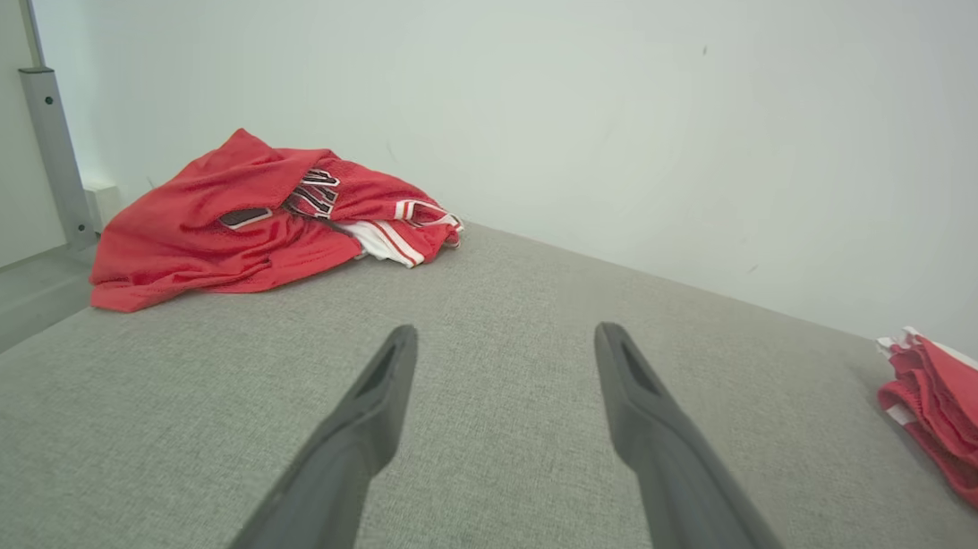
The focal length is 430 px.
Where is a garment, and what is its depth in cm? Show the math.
Position in the image: (267, 214)
Edge pixels: (102, 233), (409, 185)
Apparent size = √((409 − 102)² + (233 − 185)²) = 311 px
True size ≈ 24.3 cm
Distance = focal length × true size ÷ apparent size = 430 × 24.3 ÷ 311 = 33.6 cm
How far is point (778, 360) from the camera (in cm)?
36.6
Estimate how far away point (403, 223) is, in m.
0.389
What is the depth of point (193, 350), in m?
0.259
